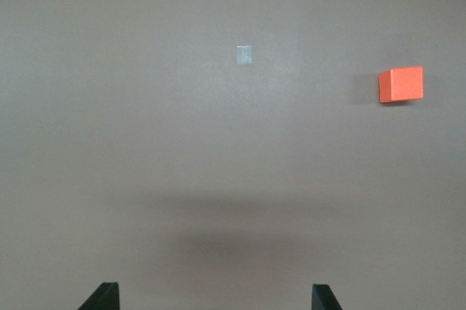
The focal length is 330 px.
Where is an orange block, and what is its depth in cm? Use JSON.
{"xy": [400, 83], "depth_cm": 50.4}
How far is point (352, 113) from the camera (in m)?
0.556
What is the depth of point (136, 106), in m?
0.567
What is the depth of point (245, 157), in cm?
57.1
